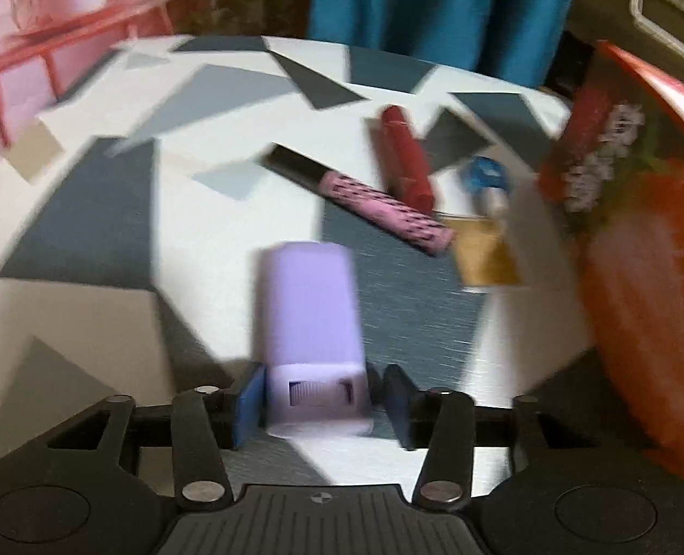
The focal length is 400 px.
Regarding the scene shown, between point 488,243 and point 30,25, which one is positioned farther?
point 30,25

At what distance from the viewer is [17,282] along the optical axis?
0.179m

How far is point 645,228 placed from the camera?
171 millimetres

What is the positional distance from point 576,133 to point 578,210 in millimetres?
56

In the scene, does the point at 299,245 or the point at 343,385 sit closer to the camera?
the point at 343,385

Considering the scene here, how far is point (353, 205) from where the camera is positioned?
0.778 feet

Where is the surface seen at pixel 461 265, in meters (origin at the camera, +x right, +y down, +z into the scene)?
(0.070, -0.007, 0.231)

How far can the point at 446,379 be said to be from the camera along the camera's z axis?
0.187 m

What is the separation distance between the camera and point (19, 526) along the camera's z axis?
3.8 cm

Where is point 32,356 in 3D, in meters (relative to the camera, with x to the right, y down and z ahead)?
(-0.155, 0.041, 0.157)

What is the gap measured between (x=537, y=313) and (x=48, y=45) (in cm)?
88.1

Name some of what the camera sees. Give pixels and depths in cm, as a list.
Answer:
- tan block [485, 253]: 23.9 cm
- dark red tube [406, 158]: 25.3 cm
- lilac case [311, 328]: 15.8 cm
- pink pen [368, 199]: 23.3 cm

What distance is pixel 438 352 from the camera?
0.196 m

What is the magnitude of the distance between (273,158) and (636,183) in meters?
0.223

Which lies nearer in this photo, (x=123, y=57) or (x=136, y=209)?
(x=136, y=209)

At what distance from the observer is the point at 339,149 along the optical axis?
11.12 inches

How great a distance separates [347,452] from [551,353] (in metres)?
0.126

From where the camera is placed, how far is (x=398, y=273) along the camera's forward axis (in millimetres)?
221
